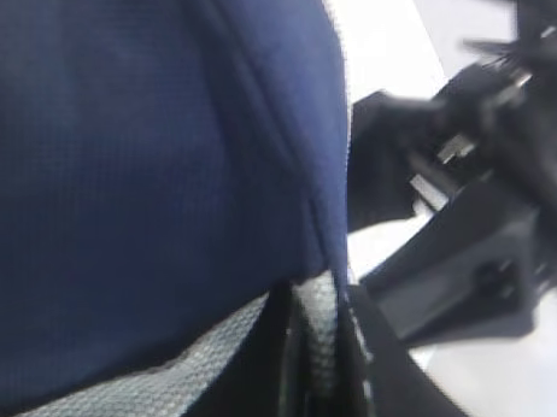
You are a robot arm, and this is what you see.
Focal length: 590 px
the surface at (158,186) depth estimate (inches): 5
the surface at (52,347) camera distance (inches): 5
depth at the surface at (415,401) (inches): 3
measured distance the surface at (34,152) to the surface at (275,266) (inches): 2
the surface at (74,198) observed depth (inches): 4
